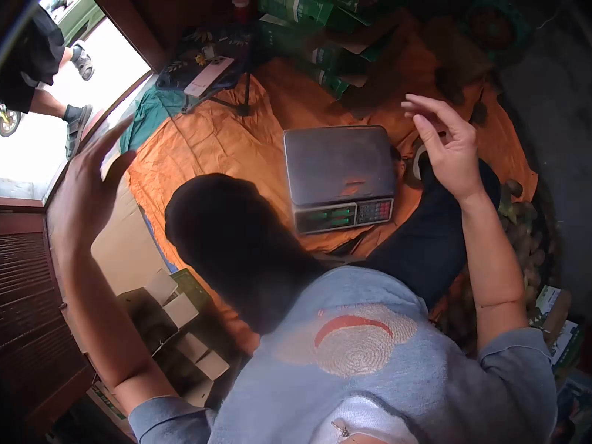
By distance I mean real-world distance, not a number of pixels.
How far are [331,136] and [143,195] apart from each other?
69.3 centimetres

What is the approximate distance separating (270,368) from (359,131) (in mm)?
660

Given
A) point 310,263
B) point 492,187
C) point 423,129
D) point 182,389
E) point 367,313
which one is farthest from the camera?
point 182,389

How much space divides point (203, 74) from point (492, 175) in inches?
29.88

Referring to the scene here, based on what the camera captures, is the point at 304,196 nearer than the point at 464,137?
No

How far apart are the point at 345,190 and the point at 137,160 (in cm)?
77.2

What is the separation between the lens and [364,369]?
0.184 meters

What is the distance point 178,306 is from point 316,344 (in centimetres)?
38.6

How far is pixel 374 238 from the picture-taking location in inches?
29.90

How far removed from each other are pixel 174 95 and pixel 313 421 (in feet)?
3.288

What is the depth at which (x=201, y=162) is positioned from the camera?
722mm

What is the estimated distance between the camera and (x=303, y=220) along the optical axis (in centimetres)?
67.7

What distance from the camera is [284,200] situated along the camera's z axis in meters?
0.726

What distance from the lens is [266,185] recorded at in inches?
28.79

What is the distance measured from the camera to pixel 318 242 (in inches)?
28.38

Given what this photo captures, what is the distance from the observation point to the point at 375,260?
17.97 inches

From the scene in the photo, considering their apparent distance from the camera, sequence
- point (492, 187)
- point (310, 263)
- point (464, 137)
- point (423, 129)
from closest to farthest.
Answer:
point (464, 137), point (423, 129), point (492, 187), point (310, 263)

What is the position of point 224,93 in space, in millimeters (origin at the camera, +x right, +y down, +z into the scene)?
(-269, -468, 712)

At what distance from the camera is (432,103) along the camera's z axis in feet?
0.605

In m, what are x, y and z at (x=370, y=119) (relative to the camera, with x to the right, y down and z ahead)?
(0.267, -0.378, 0.742)

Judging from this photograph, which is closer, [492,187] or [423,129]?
[423,129]

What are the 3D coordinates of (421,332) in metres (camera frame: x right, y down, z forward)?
(0.137, 0.124, 0.204)

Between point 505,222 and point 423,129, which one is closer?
point 423,129
